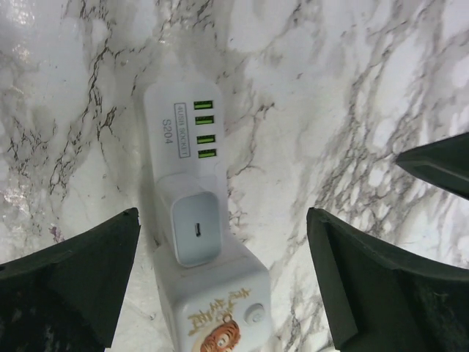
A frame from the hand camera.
Is the white power strip at (182, 125) farther from the camera than the white charger plug at (195, 232), or is it the other way around?
Answer:
the white power strip
The white power strip at (182, 125) — how wide is it in reality? No need to be exact.
Answer:
6 cm
How far is it from the tiger sticker at (226, 336) over to the white power strip at (182, 125)? No need to be exact.
Answer:
14 cm
